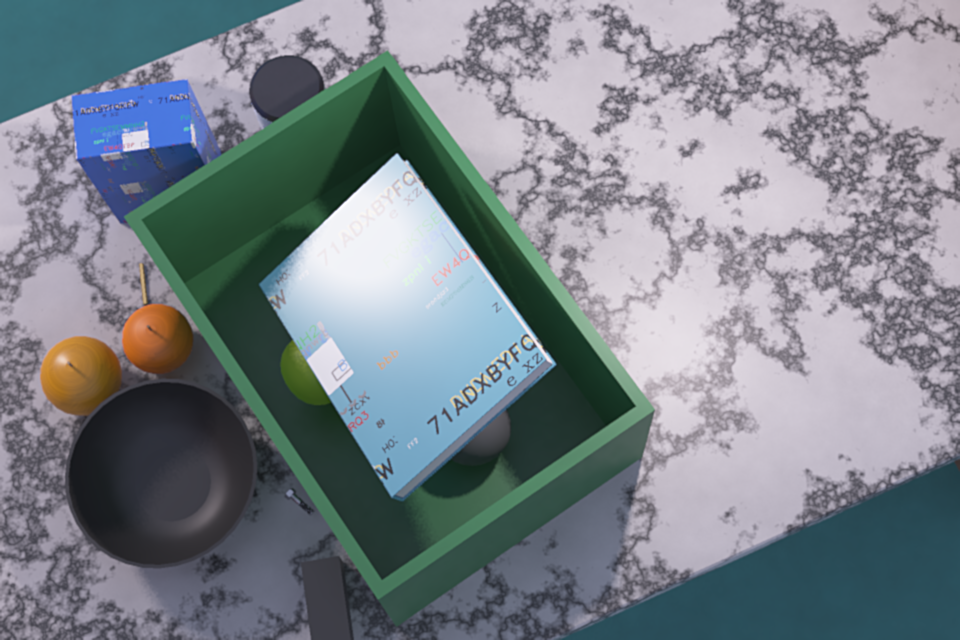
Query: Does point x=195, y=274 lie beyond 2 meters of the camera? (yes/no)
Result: no
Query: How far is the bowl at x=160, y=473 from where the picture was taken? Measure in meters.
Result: roughly 1.5 meters
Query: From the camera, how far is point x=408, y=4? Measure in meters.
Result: roughly 1.6 meters
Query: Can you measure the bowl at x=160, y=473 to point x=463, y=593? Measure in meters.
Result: roughly 0.3 meters
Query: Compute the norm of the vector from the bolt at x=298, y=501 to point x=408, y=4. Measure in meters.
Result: roughly 0.5 meters
